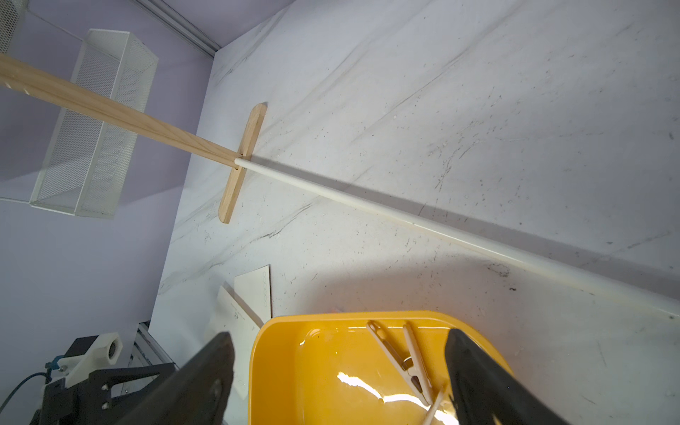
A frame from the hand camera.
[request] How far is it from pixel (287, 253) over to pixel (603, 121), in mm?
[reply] about 350 millimeters
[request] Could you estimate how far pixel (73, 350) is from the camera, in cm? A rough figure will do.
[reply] about 29 centimeters
